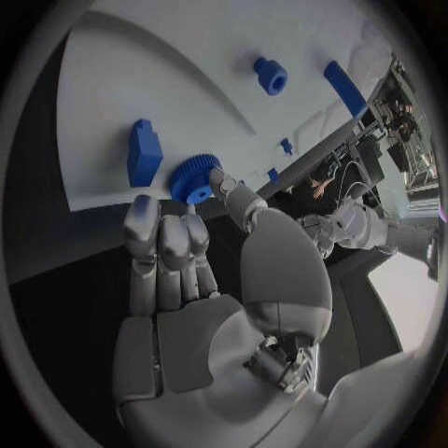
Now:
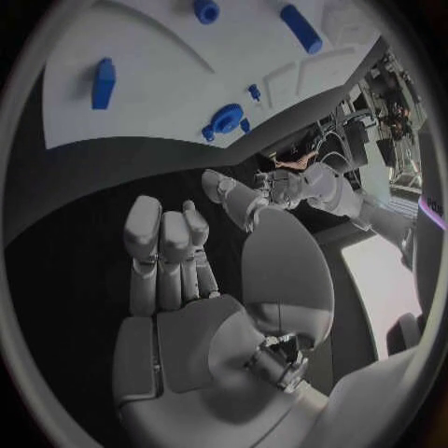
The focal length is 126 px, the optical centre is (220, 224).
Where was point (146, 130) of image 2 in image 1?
hidden
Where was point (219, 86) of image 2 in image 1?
[256, 146]
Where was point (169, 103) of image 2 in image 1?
hidden
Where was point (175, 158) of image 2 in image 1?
[205, 211]
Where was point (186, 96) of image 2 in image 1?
[224, 159]
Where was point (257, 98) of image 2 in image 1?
[289, 151]
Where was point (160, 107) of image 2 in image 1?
hidden
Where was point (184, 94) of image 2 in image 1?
[223, 158]
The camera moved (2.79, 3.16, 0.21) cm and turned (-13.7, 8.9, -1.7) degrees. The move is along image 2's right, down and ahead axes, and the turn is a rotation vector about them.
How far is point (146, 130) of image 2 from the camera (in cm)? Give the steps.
Same point in image 1: hidden, so can't triangulate
Depth ≈ 13.3 cm
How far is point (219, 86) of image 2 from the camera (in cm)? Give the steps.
Same point in image 1: (256, 146)
Lens distortion: too large to triangulate
Depth ≈ 12.4 cm
